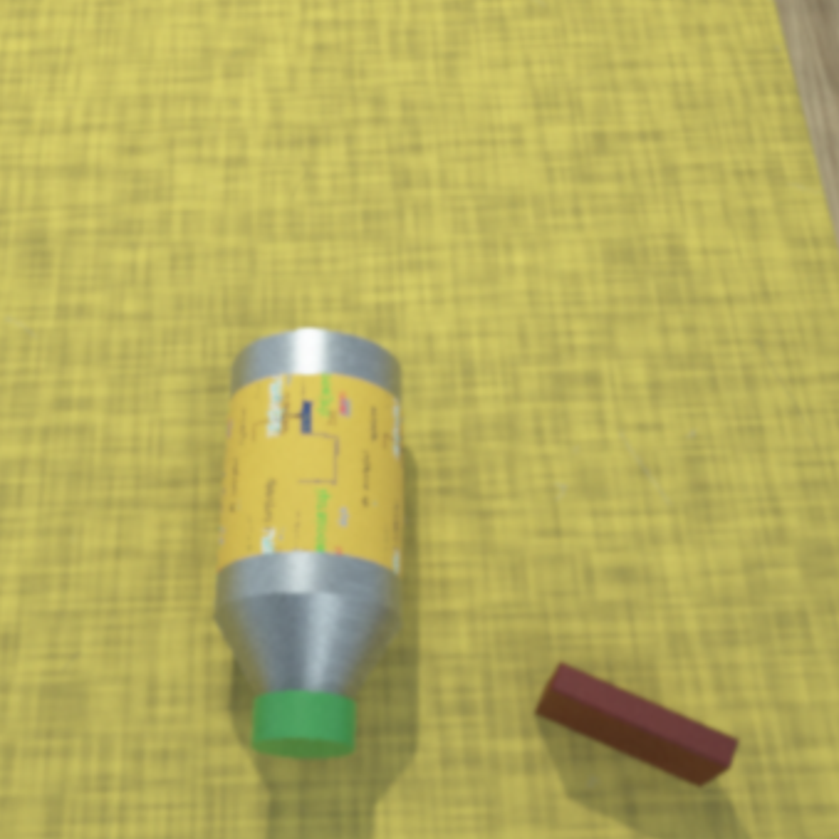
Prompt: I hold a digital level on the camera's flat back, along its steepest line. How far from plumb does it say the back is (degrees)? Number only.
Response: 63

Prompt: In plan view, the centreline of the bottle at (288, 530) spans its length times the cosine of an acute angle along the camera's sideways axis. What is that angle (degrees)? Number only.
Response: 90

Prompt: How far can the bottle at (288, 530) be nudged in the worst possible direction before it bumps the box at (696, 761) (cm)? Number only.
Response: 4.6

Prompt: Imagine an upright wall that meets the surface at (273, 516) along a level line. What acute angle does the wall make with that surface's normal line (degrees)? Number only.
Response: 21

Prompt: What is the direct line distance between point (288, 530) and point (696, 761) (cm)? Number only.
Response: 13.4

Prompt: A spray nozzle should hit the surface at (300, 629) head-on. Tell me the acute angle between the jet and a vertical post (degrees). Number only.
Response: 33

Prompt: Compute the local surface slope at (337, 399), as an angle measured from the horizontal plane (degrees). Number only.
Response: 15

